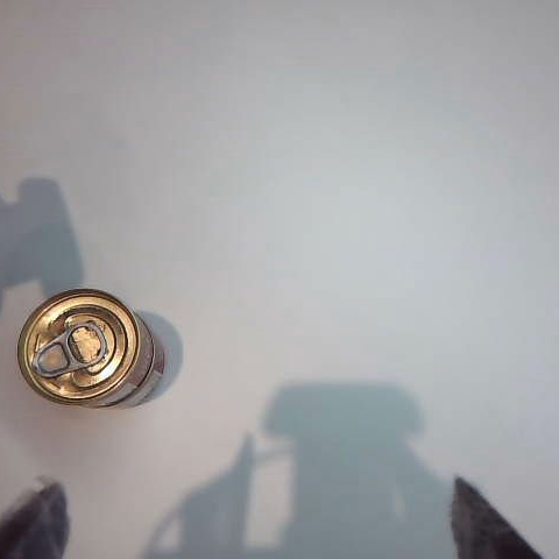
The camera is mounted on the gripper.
Question: Forward gap along the approach axis between gripper tips and the gold lid?
Answer: 13.2 centimetres

Question: Is the gold lid left or right of the gripper, and by how much?
Answer: left 10.2 centimetres

